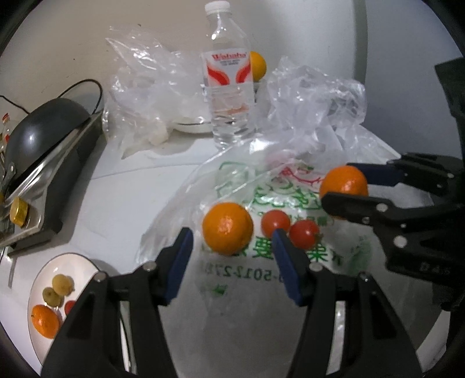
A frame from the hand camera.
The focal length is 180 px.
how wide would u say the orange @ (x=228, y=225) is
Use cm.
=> 4.2 cm
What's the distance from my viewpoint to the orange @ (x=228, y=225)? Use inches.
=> 5.2 in
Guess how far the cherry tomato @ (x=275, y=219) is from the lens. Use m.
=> 0.153 m
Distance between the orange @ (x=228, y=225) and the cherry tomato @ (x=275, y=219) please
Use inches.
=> 1.8 in
